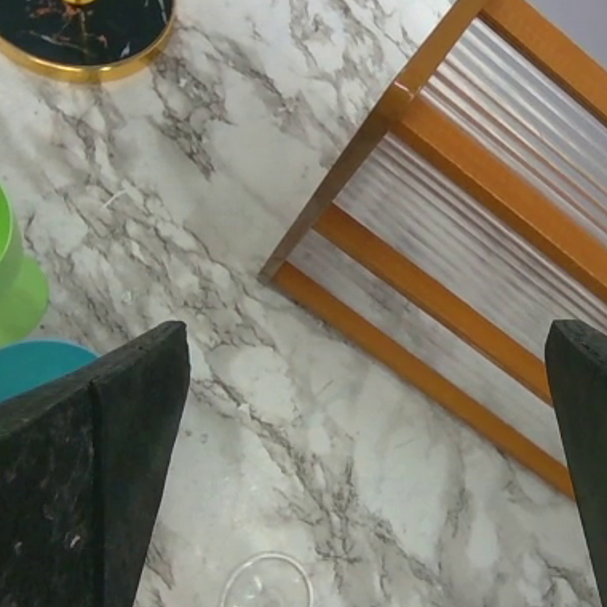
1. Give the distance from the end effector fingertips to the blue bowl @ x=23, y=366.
23.2 centimeters.
